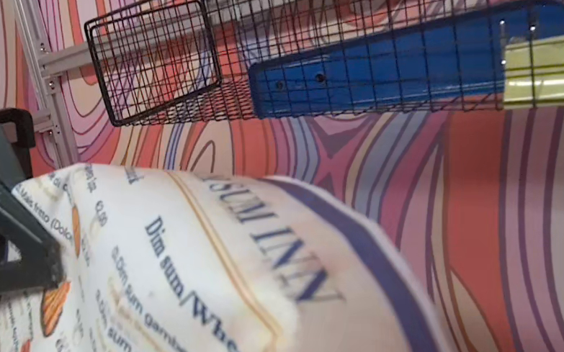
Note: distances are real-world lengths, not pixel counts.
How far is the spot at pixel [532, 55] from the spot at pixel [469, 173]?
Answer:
254mm
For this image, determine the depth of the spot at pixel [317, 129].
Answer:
554mm
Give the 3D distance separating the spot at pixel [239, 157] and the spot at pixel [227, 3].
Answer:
189mm
